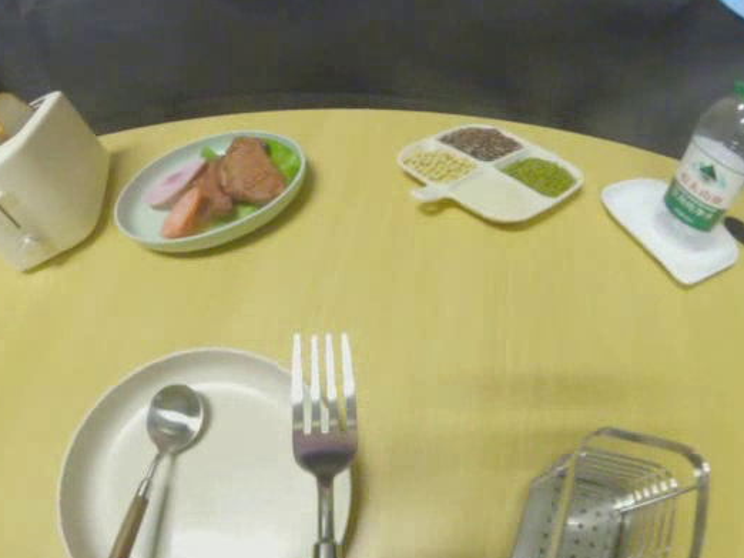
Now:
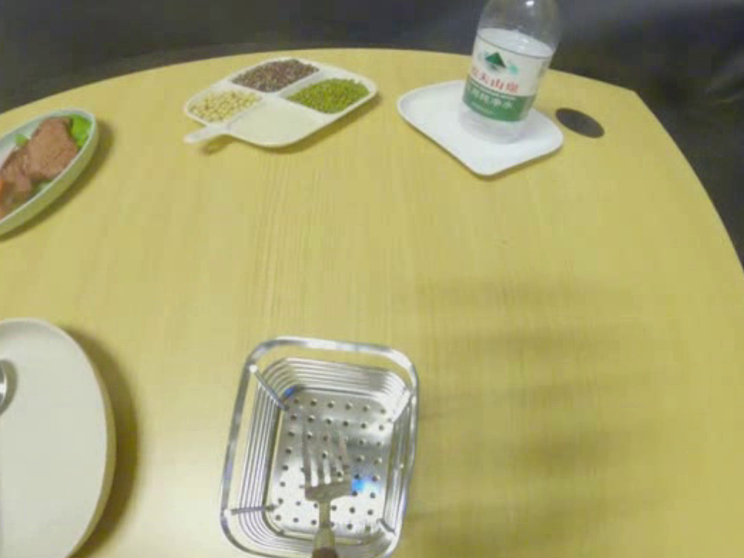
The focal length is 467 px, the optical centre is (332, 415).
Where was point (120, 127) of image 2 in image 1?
[322, 165]
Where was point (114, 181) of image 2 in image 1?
[325, 222]
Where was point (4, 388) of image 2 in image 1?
[197, 423]
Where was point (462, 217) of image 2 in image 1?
[668, 322]
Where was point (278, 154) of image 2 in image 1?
[500, 229]
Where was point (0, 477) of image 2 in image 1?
[170, 520]
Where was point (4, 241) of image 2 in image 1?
[193, 259]
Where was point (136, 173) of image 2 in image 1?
[350, 218]
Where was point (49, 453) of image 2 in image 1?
[244, 502]
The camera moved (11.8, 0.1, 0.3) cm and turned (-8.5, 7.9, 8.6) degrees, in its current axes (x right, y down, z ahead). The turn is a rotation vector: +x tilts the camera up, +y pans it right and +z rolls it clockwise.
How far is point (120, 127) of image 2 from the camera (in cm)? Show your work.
Match in image 1: (322, 165)
Lens distortion: too large to triangulate
Estimated depth: about 38.7 cm
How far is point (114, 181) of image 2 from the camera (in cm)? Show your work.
Match in image 1: (325, 222)
Lens distortion: too large to triangulate
Estimated depth: about 36.6 cm
